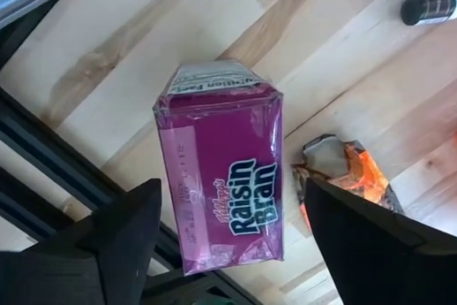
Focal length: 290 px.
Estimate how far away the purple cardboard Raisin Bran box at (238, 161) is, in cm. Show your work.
Physical span: about 3.9 cm
Opposite edges: (166, 173), (281, 154)
Span in the image = sqrt((281 - 166)^2 + (173 - 154)^2) = 117 px
Distance from the camera = focal length * physical span / span in the image = 290 * 3.9 / 117 = 9.7 cm
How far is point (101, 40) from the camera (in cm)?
19.6
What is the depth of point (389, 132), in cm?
23.0
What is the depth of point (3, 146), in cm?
21.8
